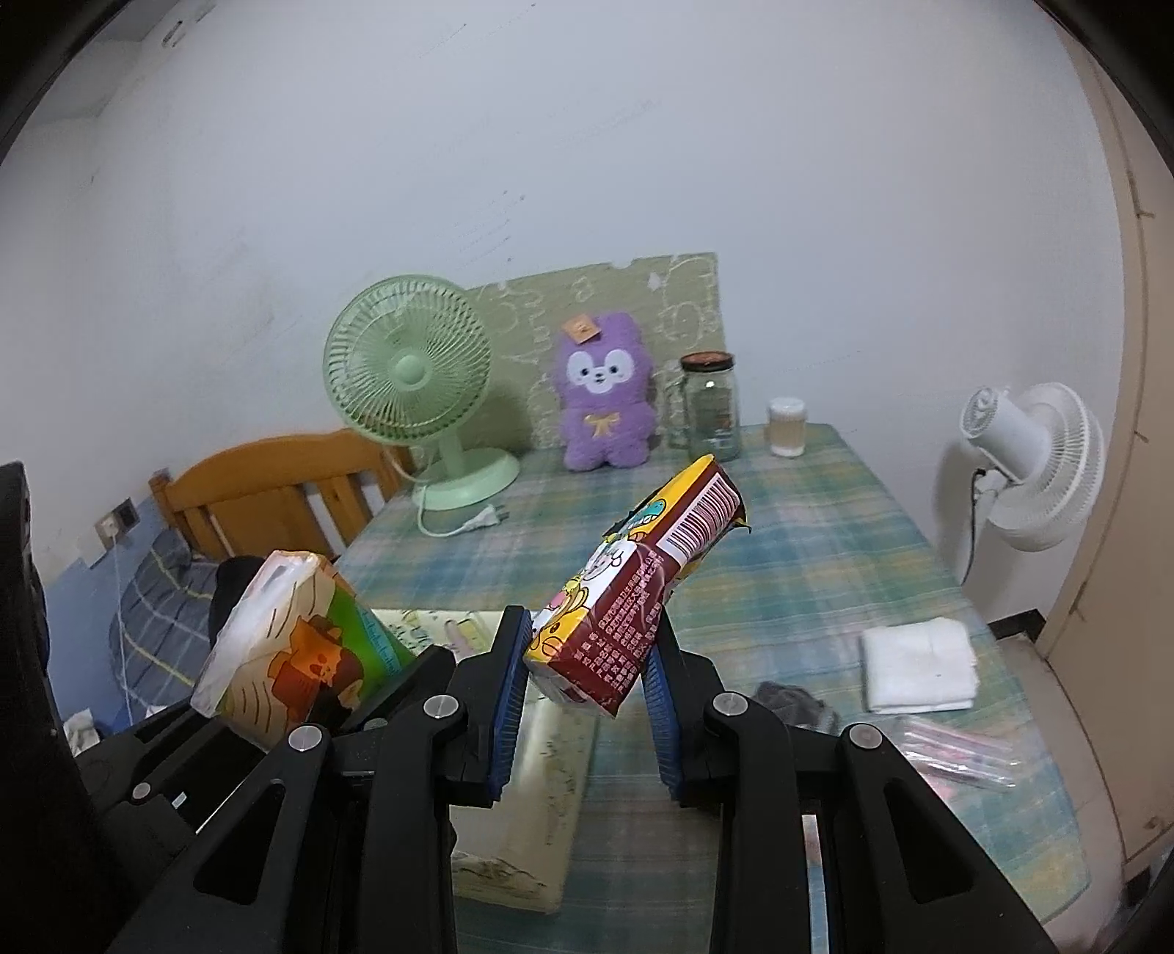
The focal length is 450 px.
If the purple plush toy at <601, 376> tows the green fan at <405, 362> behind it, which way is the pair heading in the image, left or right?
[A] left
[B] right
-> [B] right
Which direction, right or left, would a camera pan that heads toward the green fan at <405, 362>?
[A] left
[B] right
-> [A] left
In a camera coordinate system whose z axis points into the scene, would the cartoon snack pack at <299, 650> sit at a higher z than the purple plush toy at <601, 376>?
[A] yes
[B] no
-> [B] no
